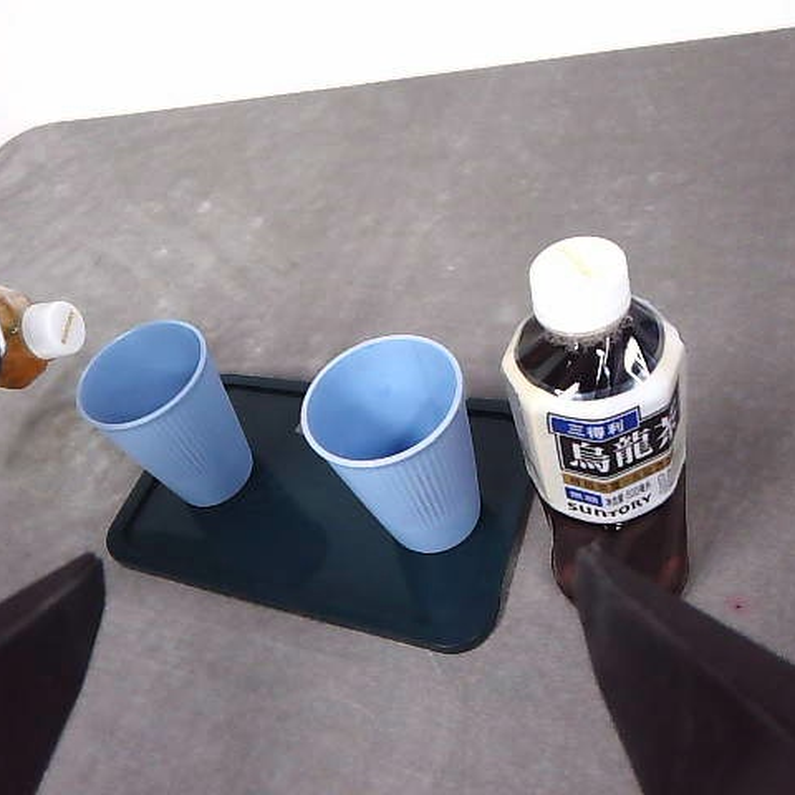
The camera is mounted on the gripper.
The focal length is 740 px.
What's the along-axis gap between the gripper tips and the tray @ (295, 549)? No need to be exact. -> 28 centimeters
Could you work out how far sideways the hand has to go to line up with the tray @ (295, 549)? No need to be exact. -> left 3 centimeters
